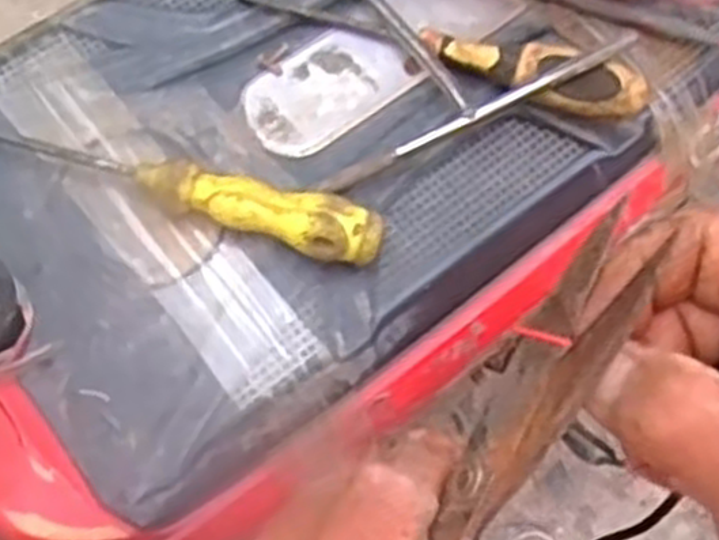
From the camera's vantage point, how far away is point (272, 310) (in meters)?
0.48

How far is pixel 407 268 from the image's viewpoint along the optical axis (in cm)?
49.7

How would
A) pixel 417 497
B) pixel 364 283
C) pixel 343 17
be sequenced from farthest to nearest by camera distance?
pixel 343 17
pixel 364 283
pixel 417 497

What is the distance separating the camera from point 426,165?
1.694 ft

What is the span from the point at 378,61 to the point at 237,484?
232 mm

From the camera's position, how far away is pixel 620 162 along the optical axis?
53.9 cm

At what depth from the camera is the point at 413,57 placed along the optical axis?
53.1cm

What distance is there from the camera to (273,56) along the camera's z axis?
1.753 ft

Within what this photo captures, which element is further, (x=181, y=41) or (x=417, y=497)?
(x=181, y=41)

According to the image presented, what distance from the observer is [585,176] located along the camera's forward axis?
0.53m

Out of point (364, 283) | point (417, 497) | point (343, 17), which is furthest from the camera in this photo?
point (343, 17)

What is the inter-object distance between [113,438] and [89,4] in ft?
0.78

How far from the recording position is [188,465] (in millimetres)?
459

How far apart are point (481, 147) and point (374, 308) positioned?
0.11m

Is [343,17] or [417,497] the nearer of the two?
[417,497]

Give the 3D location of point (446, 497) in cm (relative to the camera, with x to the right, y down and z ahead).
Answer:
(2.3, 6.1, 27.7)

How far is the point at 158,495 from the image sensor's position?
45.3 centimetres

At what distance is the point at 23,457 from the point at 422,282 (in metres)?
0.20

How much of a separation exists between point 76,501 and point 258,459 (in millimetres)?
84

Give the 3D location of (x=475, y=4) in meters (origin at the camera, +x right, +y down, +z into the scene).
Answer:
(0.063, -0.145, 0.560)

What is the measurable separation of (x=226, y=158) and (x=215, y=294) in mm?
72

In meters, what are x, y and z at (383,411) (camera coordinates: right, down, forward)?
(0.012, 0.069, 0.498)
